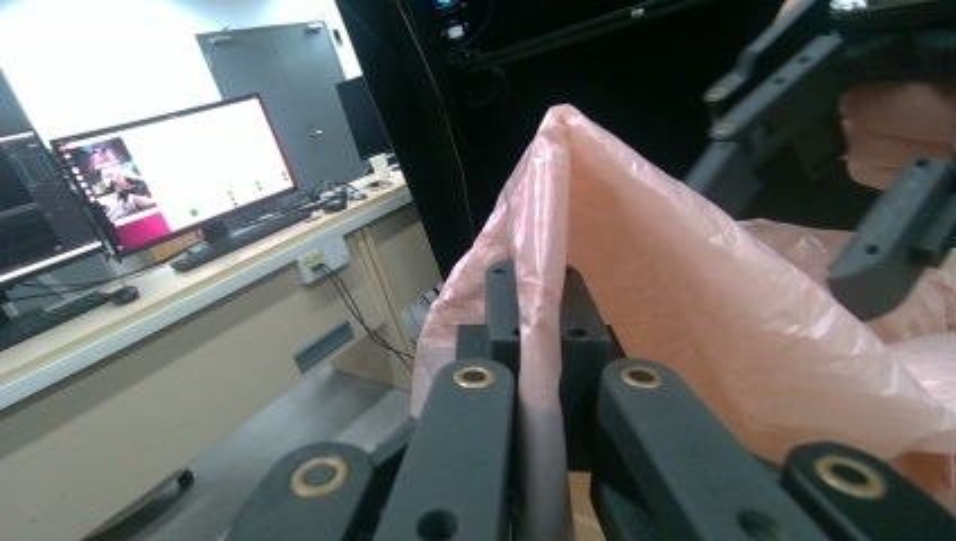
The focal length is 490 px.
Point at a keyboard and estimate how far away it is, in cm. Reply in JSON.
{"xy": [34, 321], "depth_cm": 123.7}
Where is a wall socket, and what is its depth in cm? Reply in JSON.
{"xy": [332, 253], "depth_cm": 150.6}
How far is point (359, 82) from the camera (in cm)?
205.8
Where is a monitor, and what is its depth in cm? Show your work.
Location: (170, 172)
Edges: (163, 116), (189, 230)
Size in pixels = √((189 - 163)² + (230 - 116)²) = 117 px
Real size ≈ 34.9 cm
Distance from the camera = focal length · real size / size in pixels = 490 · 34.9 / 117 = 146.2 cm
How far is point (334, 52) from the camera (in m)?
5.293
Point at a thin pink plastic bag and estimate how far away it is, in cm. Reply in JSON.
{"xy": [673, 298], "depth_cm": 13.2}
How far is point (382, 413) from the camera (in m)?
1.766
